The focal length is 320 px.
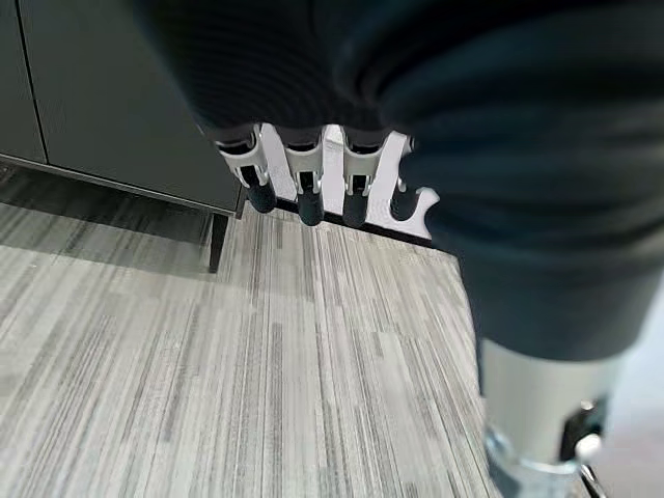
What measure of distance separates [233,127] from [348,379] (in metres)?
0.804

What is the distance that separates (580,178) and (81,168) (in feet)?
2.473

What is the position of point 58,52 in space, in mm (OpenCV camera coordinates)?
(-393, -306, 451)

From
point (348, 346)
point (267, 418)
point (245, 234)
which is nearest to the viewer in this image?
point (267, 418)

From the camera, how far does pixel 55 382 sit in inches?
23.08

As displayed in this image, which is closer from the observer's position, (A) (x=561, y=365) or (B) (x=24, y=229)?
(A) (x=561, y=365)

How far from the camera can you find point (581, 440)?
0.234ft

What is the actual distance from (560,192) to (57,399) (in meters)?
0.777

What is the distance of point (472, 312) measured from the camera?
3.09 inches

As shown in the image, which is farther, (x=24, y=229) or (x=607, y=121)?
(x=24, y=229)

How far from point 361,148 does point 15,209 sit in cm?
102.5

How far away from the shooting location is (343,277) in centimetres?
105.9

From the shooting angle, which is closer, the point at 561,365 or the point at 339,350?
the point at 561,365

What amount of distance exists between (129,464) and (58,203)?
67.7cm

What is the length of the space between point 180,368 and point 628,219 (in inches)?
30.22

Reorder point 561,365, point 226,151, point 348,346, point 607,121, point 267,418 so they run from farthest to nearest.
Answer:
point 348,346, point 267,418, point 226,151, point 561,365, point 607,121

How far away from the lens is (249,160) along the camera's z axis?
130 millimetres

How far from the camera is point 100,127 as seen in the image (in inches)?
21.05

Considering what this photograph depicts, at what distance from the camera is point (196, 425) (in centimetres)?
62.6

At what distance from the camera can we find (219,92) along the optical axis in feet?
0.222

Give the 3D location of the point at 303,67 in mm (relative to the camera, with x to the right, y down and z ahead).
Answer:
(-7, -38, 61)

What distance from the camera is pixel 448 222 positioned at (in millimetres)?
67

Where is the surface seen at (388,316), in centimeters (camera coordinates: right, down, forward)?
(15.7, 14.9, 102.1)
